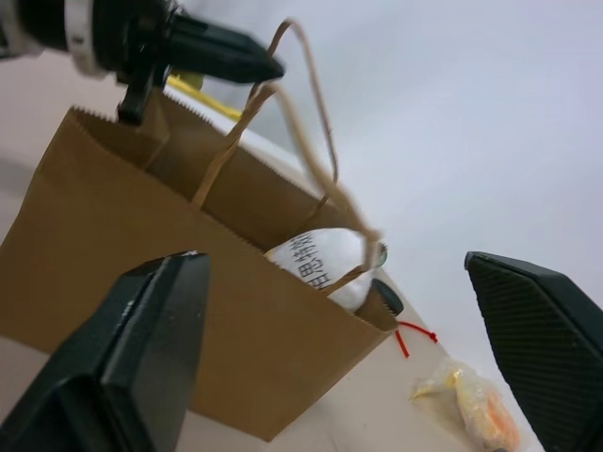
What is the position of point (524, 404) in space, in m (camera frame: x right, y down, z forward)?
(0.047, 0.037, 0.078)

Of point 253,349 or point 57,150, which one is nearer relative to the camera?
point 57,150

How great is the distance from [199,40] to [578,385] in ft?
0.738

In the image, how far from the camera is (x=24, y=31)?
191mm

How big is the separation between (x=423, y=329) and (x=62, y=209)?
55.6 cm

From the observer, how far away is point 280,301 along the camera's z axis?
195mm

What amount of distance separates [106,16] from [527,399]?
23.0cm

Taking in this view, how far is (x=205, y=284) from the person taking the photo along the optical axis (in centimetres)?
9.6

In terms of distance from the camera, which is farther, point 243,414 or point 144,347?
point 243,414

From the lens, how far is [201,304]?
91 millimetres

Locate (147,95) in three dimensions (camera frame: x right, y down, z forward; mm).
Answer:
(-85, -75, 207)

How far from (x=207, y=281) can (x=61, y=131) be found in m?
0.102

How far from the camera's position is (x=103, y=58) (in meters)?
0.200

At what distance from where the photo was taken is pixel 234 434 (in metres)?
0.247

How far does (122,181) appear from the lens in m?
0.156

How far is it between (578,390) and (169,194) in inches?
5.78

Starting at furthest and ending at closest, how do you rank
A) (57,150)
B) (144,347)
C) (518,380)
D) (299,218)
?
(299,218) → (57,150) → (518,380) → (144,347)

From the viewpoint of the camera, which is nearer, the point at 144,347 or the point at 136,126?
the point at 144,347

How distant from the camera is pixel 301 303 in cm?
19.7

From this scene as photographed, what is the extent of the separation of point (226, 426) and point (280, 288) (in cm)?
12.3

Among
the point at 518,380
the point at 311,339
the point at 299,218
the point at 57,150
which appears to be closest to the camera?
the point at 518,380

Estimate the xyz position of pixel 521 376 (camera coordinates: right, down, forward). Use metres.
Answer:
(0.047, 0.032, 0.078)

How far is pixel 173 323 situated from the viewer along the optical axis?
0.228 feet
